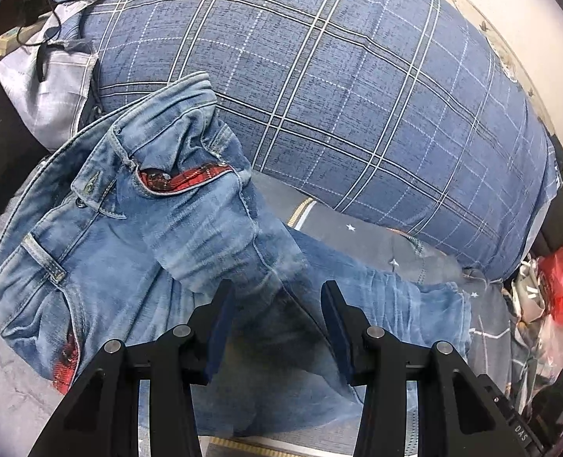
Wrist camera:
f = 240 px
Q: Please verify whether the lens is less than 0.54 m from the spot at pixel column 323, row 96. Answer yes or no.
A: yes
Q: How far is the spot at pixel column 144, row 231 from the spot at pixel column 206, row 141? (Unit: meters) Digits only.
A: 0.099
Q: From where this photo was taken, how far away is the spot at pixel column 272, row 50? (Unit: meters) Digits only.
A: 0.252
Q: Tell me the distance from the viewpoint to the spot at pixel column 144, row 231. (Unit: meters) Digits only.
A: 0.186
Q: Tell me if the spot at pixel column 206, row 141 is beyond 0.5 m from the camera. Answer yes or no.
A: no
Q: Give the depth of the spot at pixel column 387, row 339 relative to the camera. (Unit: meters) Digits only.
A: 0.071
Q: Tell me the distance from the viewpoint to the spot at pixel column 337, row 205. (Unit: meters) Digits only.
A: 0.395
